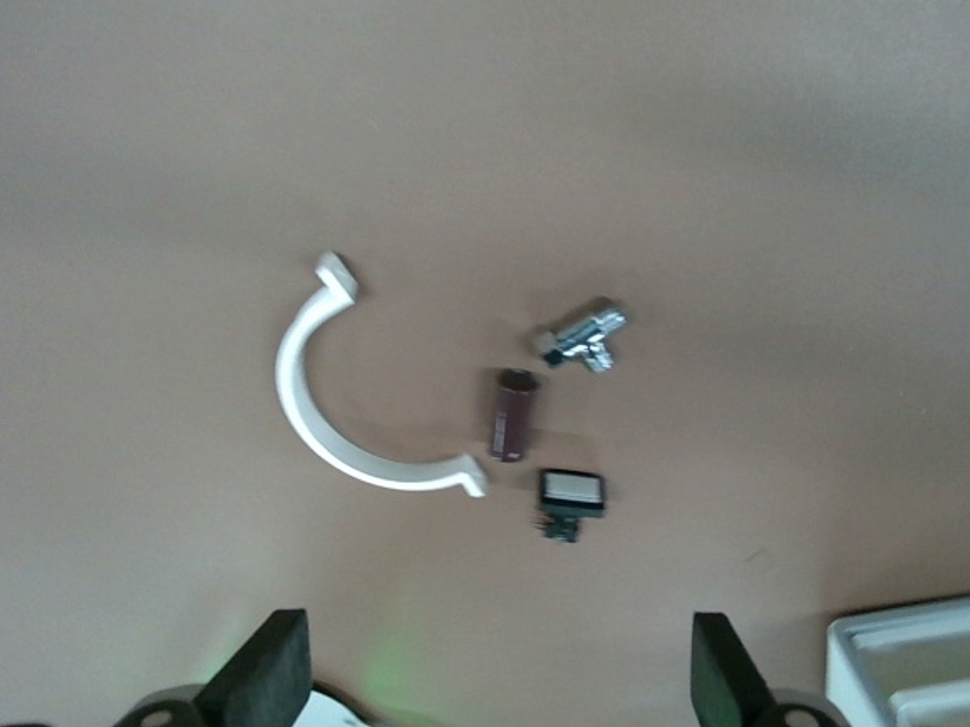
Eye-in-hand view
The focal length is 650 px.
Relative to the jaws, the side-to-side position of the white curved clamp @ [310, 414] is 15 cm to the left.
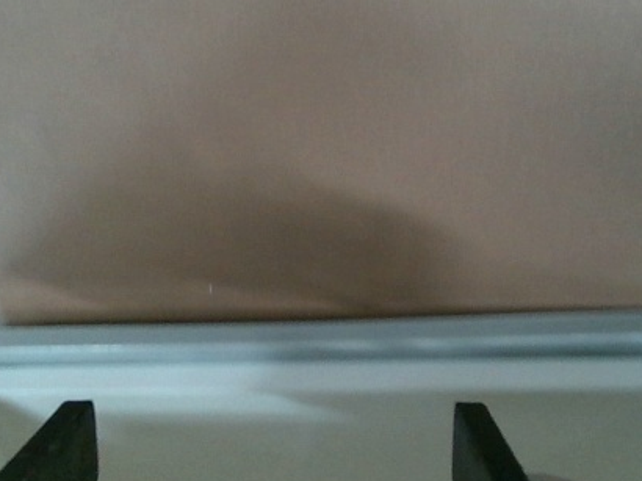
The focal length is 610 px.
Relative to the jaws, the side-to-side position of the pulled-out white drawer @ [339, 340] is 2 cm to the right.
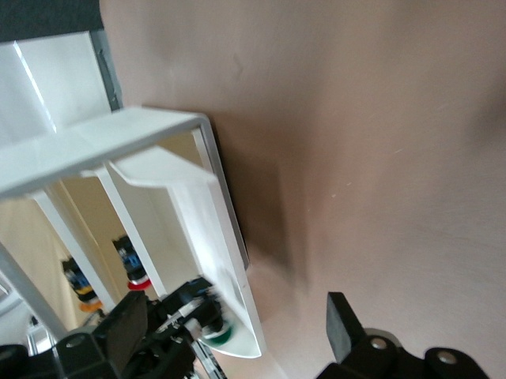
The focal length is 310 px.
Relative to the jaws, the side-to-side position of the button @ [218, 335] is 4 cm to the left.
